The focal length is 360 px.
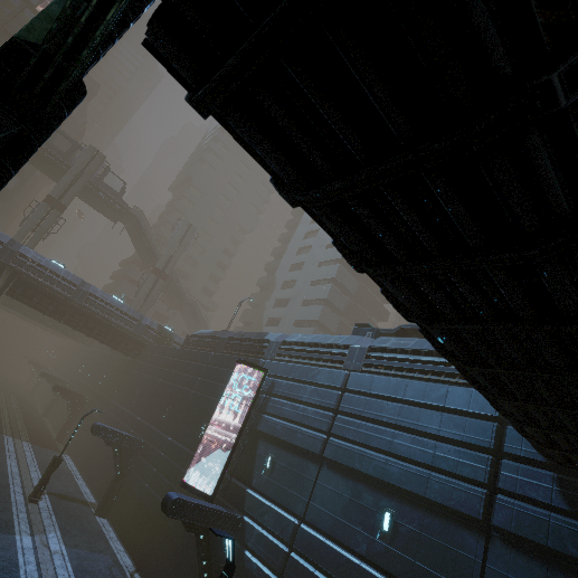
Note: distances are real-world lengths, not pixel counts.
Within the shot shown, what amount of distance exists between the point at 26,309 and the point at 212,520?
43.4 metres

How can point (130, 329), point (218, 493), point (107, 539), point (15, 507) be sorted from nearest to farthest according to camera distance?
point (218, 493), point (15, 507), point (107, 539), point (130, 329)

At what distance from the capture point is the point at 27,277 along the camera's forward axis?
2875 cm

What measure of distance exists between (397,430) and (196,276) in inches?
2262

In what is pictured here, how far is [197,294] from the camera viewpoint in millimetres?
63913

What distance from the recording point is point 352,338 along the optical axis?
1751 cm

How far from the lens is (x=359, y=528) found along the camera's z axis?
1169 centimetres

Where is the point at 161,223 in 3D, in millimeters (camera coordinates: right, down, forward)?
(-23393, -11986, 64718)

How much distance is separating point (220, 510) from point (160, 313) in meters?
49.3

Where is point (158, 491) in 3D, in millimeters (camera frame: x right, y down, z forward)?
(-7444, 11523, 19792)

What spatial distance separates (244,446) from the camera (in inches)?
670

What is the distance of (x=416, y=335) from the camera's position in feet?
62.0

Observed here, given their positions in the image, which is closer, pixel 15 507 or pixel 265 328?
pixel 15 507

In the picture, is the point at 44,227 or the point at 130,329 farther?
the point at 44,227

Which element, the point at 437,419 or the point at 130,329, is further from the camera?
the point at 130,329

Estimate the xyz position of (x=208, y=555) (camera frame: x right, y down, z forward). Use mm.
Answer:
(-3176, 10489, 13752)

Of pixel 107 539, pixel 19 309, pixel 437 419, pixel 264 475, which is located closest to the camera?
pixel 437 419

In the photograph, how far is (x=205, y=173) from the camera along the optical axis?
6843 centimetres

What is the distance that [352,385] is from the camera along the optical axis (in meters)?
14.9

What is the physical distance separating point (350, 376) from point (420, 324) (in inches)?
410

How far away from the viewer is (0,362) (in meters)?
71.3

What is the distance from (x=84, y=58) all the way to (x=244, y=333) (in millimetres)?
22523

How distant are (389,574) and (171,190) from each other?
3003 inches
